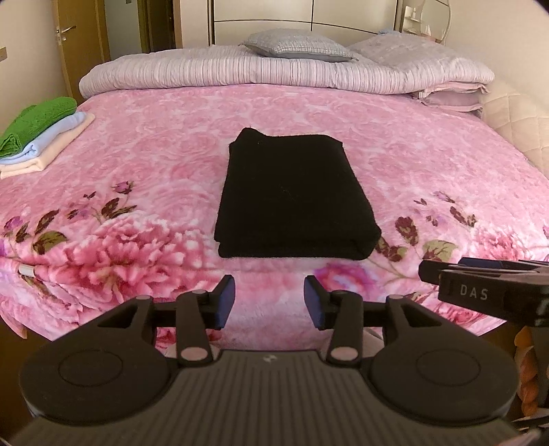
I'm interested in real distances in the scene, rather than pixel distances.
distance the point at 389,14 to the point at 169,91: 2287 millimetres
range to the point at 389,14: 1655 millimetres
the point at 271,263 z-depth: 312 millimetres
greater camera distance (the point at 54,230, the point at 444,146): the point at 444,146
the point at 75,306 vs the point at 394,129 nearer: the point at 75,306
